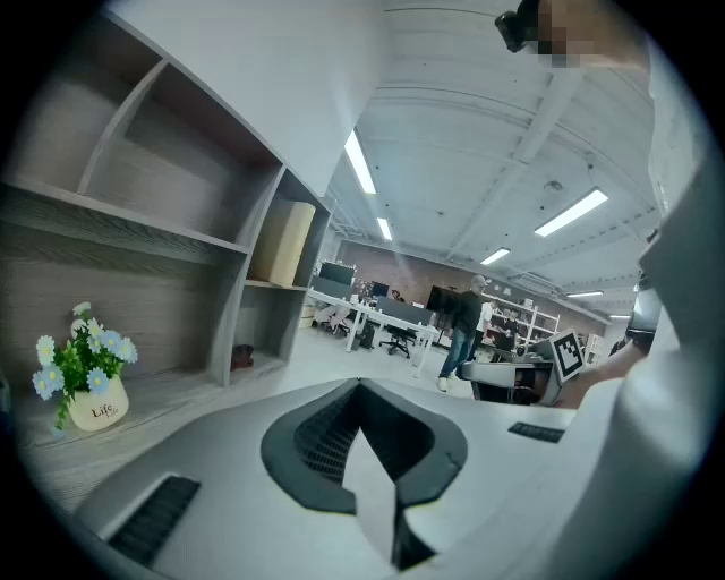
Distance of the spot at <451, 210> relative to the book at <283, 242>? ~3.33 meters
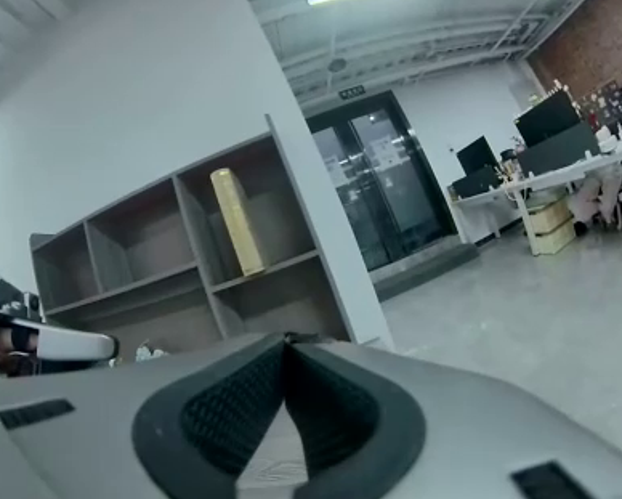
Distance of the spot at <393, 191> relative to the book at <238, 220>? ~3.32 meters
